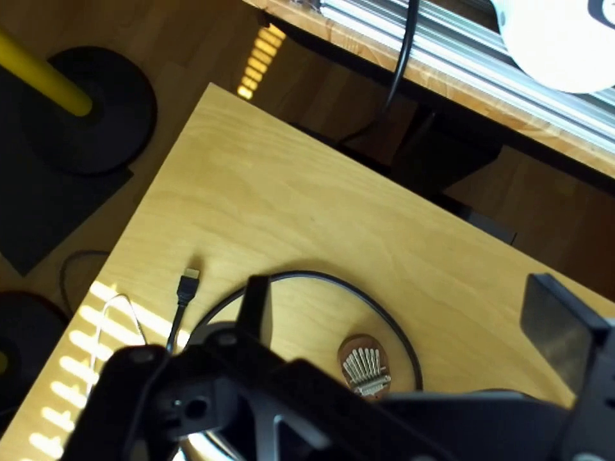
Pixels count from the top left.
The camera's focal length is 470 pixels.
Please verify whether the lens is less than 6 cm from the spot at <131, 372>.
no
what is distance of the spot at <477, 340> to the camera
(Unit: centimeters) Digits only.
49.9
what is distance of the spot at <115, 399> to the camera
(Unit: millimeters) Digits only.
92
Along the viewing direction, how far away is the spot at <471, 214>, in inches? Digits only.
44.5
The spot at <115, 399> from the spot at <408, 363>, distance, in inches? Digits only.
17.5
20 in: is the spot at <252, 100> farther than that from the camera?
yes
